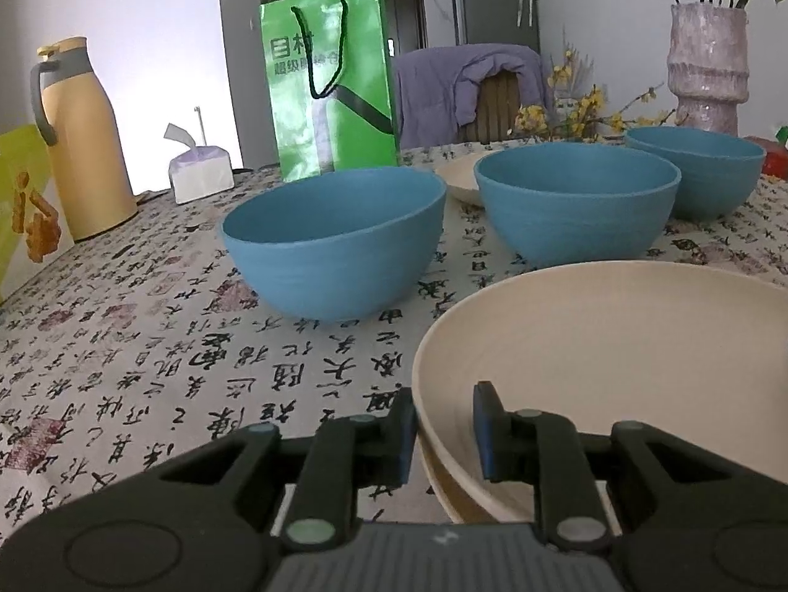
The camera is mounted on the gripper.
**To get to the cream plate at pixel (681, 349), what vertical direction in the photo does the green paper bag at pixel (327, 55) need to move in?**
down

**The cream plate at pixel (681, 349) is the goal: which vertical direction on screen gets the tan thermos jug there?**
down

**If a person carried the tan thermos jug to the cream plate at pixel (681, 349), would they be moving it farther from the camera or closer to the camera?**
closer

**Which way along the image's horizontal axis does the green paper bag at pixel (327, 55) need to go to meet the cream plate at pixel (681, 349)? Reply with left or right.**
right

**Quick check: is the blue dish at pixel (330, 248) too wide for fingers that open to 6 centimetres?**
yes

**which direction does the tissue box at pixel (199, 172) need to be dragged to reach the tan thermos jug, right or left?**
left

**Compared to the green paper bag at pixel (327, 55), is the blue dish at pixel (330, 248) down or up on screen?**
down

